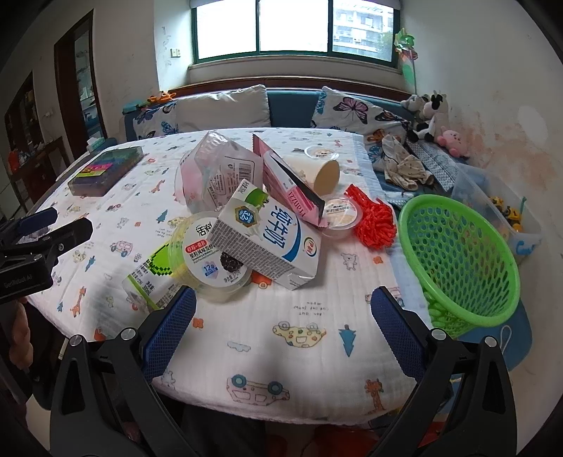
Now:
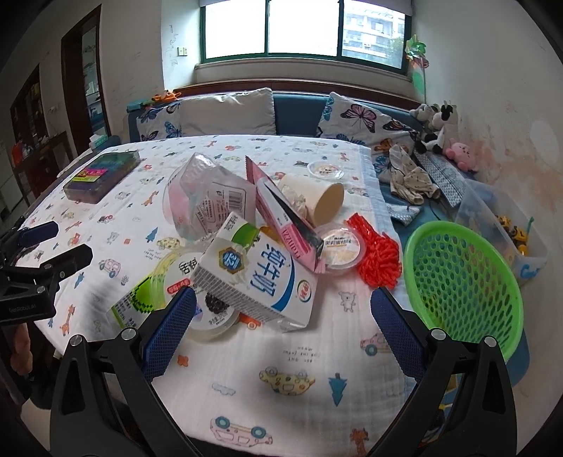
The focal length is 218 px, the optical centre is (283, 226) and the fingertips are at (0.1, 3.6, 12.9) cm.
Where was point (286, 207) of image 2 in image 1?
[290, 173]
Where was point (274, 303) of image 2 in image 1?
[284, 254]
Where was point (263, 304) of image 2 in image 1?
[275, 255]
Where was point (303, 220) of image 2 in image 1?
[306, 184]
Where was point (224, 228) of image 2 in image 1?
[237, 191]
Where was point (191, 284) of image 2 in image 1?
[207, 245]
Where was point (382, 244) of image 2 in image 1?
[377, 207]
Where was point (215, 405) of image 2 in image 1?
[231, 363]
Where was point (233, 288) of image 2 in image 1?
[248, 239]
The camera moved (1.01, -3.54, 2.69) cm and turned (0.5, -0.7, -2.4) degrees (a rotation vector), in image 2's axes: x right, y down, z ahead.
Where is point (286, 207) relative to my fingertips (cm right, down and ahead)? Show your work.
Match in image 1: (290, 173)
Lens distortion: small
Without the rotation = (290, 173) rotated by (-0.5, 0.7, 2.4) degrees = (295, 175)
Parallax in y = 175 - 207 = -32 px
Pixels from centre = 175 - 226 = -51 px
Depth = (focal length × move down - pixels from centre × move ahead) / parallax = (218 × (-3.54) - (-51) × 2.69) / (-32) = (-771.72 - (-137.19)) / (-32) = -634.53 / (-32) = 19.8 cm
Right of the camera = (x - centre x) × depth / focal length = (286 - 283) × 19.8 / 218 = 0.3 cm
Down from the camera = (y - centre y) × depth / focal length = (207 - 226) × 19.8 / 218 = -1.7 cm
From the fingertips = (right, down, depth) - fingertips = (0.3, -1.7, 19.8) - (0.1, 3.6, 12.9) = (0.2, -5.3, 6.9) cm
If I closed now, would that point be between the fingertips? no
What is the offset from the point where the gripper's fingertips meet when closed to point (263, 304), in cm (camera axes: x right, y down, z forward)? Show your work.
Match in image 1: (275, 255)
Lens distortion: too large to triangulate
Depth by eye ≈ 16.4 cm
Right of the camera ≈ -1.6 cm
Down from the camera ≈ 6.2 cm
From the fingertips = (right, down, depth) - fingertips = (-1.6, 6.2, 16.4) - (0.1, 3.6, 12.9) = (-1.7, 2.6, 3.5) cm
If I closed now, would that point be between the fingertips? no
